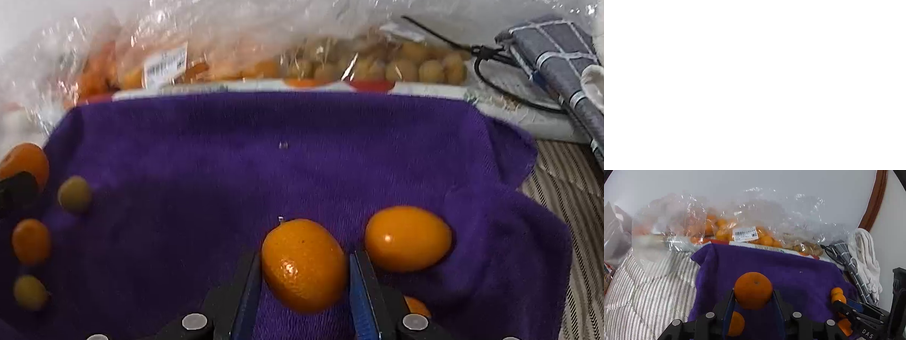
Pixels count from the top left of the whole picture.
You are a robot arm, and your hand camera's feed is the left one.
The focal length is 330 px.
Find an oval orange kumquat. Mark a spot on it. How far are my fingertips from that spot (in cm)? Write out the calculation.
Where the fingertips would meet: at (307, 267), depth ~ 12.9 cm
Oval orange kumquat: at (304, 267), depth ~ 11.2 cm
Forward = object depth - fingertip depth = 11.2 - 12.9 = -1.7 cm
Right of the fingertips ~ -0.1 cm
Down from the fingertips ~ -0.5 cm
Total distance = sqrt(forward**2 + right**2 + down**2) = sqrt((-1.7)**2 + (-0.1)**2 + (-0.5)**2) = 1.8 cm
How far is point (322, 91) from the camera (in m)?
0.21
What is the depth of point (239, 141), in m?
0.23
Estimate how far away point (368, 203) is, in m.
0.18
